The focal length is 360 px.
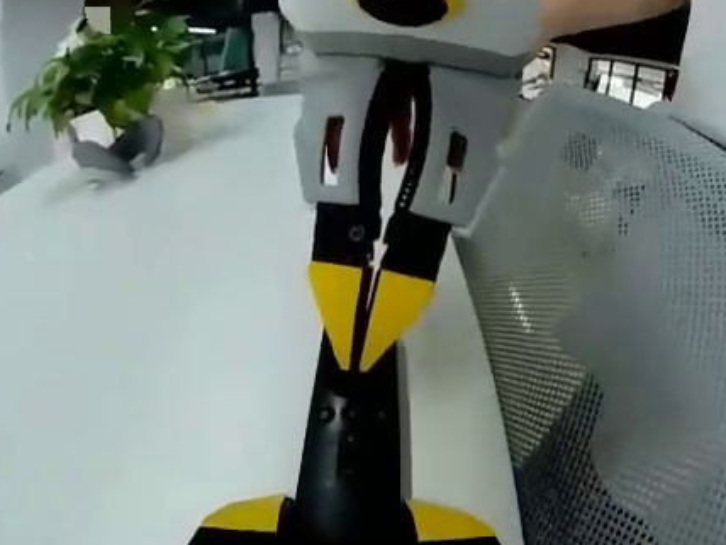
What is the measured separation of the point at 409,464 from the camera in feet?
0.44

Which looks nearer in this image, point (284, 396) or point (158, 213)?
point (284, 396)

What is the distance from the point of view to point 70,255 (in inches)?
10.87

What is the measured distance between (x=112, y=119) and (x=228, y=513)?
0.66 meters

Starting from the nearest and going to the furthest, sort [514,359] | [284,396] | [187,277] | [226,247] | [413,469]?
1. [413,469]
2. [284,396]
3. [514,359]
4. [187,277]
5. [226,247]

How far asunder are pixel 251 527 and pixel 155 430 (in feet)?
0.31

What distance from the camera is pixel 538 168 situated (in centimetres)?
22.7

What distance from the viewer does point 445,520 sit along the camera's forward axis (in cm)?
8.0

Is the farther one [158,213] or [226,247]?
[158,213]

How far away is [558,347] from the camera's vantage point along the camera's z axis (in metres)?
0.16

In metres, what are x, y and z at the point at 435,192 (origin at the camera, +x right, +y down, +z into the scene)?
(0.027, -0.030, 0.130)

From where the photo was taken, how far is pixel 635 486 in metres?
0.09

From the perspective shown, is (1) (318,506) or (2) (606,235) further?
(2) (606,235)

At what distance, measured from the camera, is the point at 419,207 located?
0.13 metres

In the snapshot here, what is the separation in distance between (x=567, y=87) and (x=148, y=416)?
1.120 feet

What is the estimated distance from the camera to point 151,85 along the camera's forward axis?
18.89 inches

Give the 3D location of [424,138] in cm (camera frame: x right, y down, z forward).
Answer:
(2.3, -5.1, 12.8)

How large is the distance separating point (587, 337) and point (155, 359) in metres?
0.23

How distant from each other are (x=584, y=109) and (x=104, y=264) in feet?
1.31

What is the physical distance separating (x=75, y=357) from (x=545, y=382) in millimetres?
276

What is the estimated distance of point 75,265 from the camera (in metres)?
0.26

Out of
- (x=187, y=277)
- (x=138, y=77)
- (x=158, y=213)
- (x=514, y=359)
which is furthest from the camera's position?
(x=138, y=77)

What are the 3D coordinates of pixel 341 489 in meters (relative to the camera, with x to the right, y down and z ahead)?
(-0.007, 0.075, 0.108)
